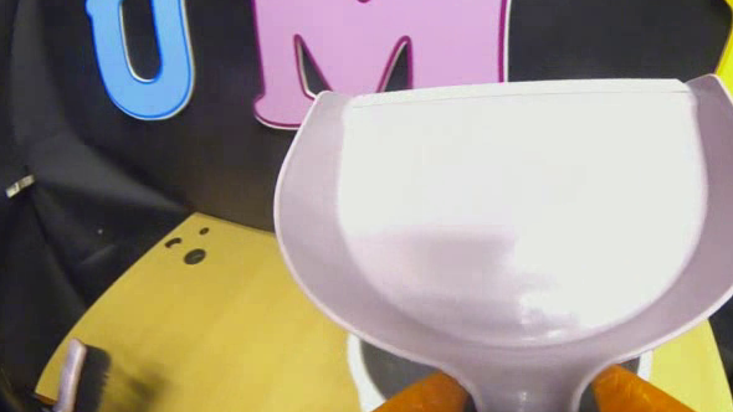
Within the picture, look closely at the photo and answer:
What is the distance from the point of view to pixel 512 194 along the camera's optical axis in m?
0.162

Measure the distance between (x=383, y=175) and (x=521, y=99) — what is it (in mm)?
78

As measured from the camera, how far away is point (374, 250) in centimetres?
18.1

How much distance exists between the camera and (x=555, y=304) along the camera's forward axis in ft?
0.442

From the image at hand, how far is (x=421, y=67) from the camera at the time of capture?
36.7 centimetres

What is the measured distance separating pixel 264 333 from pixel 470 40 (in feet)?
1.646

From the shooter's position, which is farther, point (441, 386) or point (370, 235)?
point (370, 235)

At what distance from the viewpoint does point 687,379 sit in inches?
12.95

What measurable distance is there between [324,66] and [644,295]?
39.1 centimetres

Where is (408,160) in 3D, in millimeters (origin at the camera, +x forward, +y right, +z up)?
(190, 20, 25)

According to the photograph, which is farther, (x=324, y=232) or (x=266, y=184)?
(x=266, y=184)

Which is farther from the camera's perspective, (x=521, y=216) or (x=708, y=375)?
(x=708, y=375)

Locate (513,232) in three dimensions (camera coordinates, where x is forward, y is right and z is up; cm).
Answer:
(15.7, 6.1, -1.3)

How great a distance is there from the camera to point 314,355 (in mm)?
497

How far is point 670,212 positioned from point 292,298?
1.839ft

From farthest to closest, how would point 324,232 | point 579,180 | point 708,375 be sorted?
point 708,375 > point 324,232 > point 579,180

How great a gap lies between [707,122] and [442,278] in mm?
142

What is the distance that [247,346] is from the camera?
1.721 feet

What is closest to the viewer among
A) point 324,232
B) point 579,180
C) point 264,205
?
point 579,180

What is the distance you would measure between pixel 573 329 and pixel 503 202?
2.68 inches

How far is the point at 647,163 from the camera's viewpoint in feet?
0.441

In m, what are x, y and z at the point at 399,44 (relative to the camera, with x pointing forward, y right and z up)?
(0.360, 0.022, 0.177)

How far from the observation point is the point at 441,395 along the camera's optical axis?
0.358 feet
